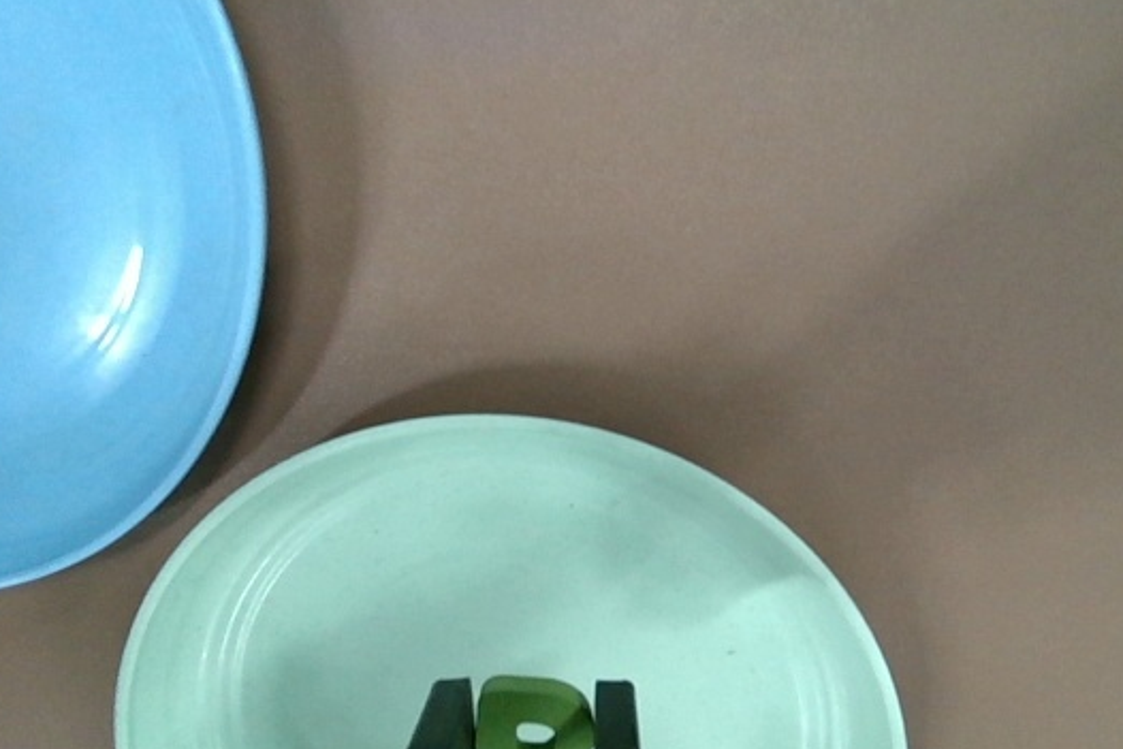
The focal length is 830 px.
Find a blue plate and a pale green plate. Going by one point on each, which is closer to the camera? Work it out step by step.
Blue plate: pixel (82, 182), depth ≈ 18.9 cm
Pale green plate: pixel (408, 555), depth ≈ 21.2 cm
Comparison: 18.9 < 21.2
Answer: blue plate
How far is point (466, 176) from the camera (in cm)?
19.0
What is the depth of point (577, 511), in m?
0.204
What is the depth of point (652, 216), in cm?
19.0
